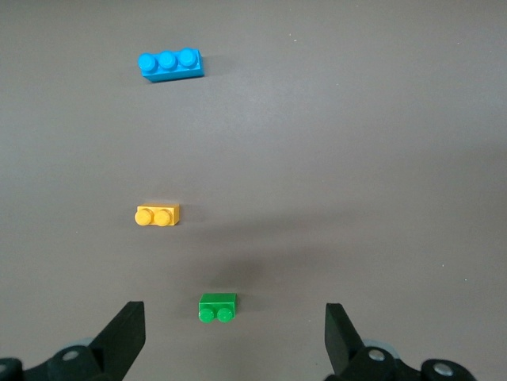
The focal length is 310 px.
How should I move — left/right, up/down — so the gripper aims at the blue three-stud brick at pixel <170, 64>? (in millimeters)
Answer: left 123 mm, then up 235 mm
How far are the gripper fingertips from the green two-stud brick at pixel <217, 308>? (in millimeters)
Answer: 398 mm
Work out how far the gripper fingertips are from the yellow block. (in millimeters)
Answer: 374 mm
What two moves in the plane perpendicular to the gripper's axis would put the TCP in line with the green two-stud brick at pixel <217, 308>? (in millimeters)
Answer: left 57 mm, then down 168 mm
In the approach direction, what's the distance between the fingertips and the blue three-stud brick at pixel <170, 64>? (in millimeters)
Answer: 333 mm
